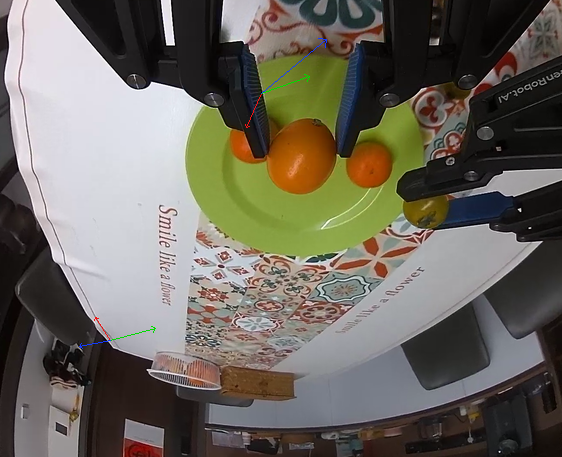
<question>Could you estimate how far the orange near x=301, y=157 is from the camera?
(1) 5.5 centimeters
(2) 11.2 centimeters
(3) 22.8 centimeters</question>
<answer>(2) 11.2 centimeters</answer>
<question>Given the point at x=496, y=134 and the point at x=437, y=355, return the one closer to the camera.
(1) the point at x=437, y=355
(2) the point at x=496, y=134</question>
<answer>(2) the point at x=496, y=134</answer>
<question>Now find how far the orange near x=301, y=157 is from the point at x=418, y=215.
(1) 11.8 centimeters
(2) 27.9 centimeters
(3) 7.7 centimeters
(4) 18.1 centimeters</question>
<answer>(3) 7.7 centimeters</answer>
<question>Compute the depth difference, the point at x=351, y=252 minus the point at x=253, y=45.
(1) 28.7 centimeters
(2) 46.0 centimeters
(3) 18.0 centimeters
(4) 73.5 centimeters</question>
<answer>(3) 18.0 centimeters</answer>
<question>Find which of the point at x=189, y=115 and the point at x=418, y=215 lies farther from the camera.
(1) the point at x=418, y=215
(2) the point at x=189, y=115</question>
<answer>(2) the point at x=189, y=115</answer>
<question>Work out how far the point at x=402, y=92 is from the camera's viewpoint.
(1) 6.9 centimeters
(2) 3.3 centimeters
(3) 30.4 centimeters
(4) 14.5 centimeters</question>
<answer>(1) 6.9 centimeters</answer>
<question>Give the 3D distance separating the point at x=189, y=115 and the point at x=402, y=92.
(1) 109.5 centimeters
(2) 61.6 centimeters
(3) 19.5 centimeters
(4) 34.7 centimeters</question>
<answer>(3) 19.5 centimeters</answer>
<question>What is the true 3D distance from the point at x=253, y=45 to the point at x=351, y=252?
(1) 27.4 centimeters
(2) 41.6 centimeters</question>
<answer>(1) 27.4 centimeters</answer>
